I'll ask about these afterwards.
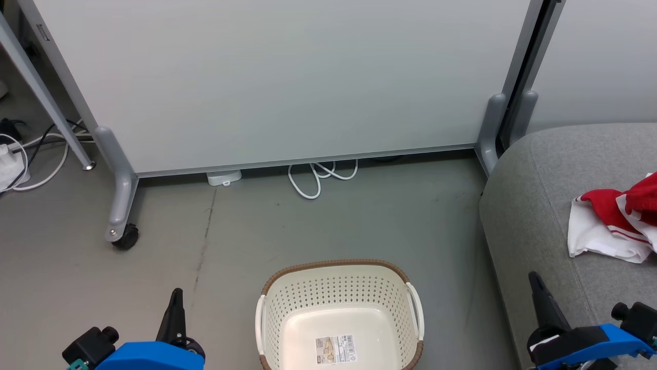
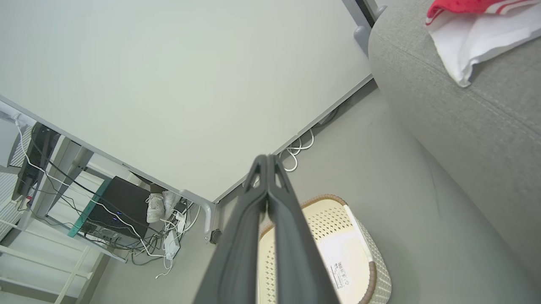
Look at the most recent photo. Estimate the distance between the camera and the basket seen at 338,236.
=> The depth at the basket seen at 338,236 is 544 mm.
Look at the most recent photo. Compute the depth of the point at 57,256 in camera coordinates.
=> Seen from the camera, the point at 57,256 lies at a depth of 1997 mm.
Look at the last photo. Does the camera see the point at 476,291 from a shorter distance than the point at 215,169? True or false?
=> true
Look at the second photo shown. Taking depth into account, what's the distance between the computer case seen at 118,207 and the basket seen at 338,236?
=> The direct distance between the computer case seen at 118,207 and the basket seen at 338,236 works out to 1789 mm.
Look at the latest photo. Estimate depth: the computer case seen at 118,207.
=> From the lens, the computer case seen at 118,207 is about 1635 mm away.
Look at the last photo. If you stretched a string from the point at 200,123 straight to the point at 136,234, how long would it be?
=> The real-world distance between the point at 200,123 and the point at 136,234 is approximately 1407 mm.
